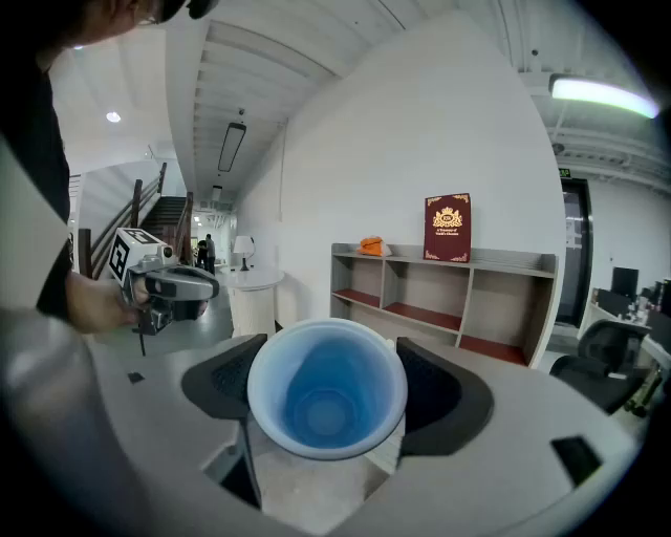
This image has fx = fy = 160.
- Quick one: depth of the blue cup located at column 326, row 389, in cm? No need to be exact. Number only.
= 10
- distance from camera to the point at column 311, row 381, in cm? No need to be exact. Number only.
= 10
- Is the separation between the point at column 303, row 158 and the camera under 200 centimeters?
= yes
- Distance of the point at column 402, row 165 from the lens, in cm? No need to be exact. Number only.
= 64
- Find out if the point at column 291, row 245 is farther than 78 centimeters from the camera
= yes
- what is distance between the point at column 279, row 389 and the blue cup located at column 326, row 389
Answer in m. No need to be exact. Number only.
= 0.04
